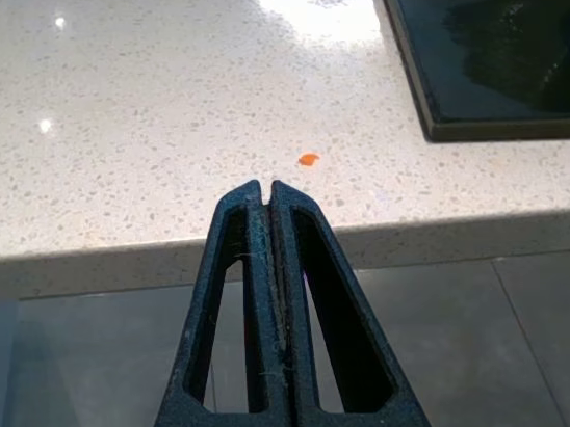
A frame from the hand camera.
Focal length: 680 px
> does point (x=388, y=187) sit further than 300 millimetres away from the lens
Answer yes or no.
Yes.
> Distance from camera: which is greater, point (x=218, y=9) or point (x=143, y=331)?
Point (x=143, y=331).
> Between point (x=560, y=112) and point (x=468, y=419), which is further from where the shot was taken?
My answer is point (x=468, y=419).
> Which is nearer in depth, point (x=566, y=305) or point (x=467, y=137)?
Point (x=467, y=137), by the look of it.
